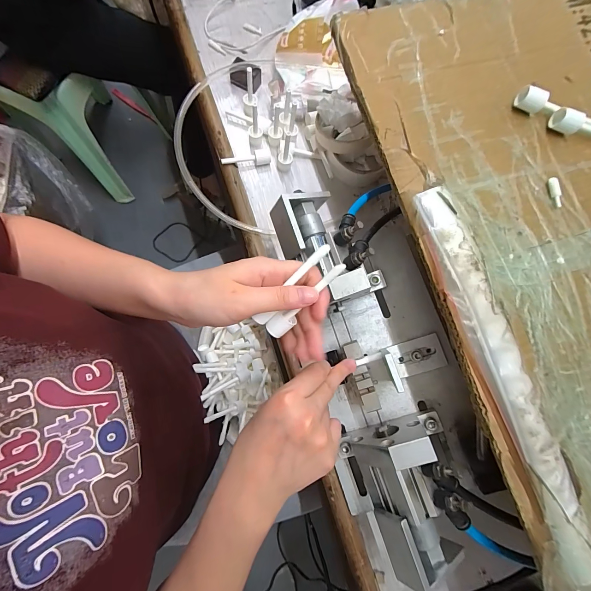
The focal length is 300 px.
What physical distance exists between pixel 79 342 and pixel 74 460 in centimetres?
7.5

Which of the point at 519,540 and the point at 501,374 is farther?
the point at 519,540

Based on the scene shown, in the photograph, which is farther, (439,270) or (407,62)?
(407,62)

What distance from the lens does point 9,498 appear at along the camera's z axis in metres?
0.163

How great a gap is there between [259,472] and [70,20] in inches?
34.26

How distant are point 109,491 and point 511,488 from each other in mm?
288

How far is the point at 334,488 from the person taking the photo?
335mm

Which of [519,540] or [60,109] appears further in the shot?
[60,109]

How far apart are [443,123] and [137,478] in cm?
39.9

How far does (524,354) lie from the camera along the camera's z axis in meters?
0.245

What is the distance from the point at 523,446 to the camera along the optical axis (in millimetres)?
218

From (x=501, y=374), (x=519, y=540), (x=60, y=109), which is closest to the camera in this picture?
(x=501, y=374)

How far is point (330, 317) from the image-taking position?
0.349 meters

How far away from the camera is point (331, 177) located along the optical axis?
1.353ft

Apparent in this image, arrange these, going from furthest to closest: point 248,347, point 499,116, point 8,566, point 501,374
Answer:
point 248,347
point 499,116
point 501,374
point 8,566

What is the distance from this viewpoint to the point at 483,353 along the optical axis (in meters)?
0.228

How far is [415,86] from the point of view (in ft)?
0.961

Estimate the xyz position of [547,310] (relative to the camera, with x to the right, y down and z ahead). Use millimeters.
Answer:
(211, 13, 252)

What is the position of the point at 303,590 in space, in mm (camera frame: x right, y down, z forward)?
(25, 973, 994)

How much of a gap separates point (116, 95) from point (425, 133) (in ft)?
4.429

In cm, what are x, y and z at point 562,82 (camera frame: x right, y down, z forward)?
(27.2, -21.7, 30.7)

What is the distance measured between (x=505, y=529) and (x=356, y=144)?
427 millimetres

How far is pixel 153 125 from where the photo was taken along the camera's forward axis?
1.245 meters
